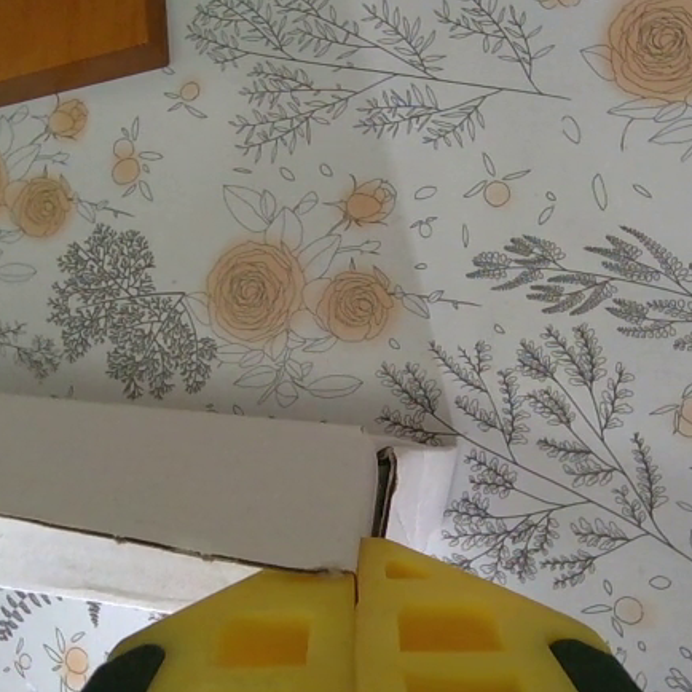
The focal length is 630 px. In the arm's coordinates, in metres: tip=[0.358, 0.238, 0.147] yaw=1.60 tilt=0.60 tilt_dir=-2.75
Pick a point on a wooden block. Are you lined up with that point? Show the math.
Wooden block: at (0, 31)
Going straight down, the gripper lands at: (433, 486)
Offset right in the picture ~ -0.173 m
Offset up in the picture ~ 0.185 m
Picture right, in the arm's axes = (cos(yaw), sin(yaw)) = (cos(1.60), sin(1.60)) = (-0.029, 1.000)
Picture up, in the arm's axes = (-sin(yaw), cos(yaw)) = (-1.000, -0.029)
Move = offset right * picture right + offset up * picture up = -0.173 * (-0.029, 1.000) + 0.185 * (-1.000, -0.029) = (-0.180, -0.178) m
Goal = tip + move = (0.358, 0.238) + (-0.180, -0.178) = (0.178, 0.060) m
Length of the move = sqrt((-0.180)**2 + (-0.178)**2) = 0.253 m
Lined up (within 0.02 m)? 0.253 >= 0.02, so no
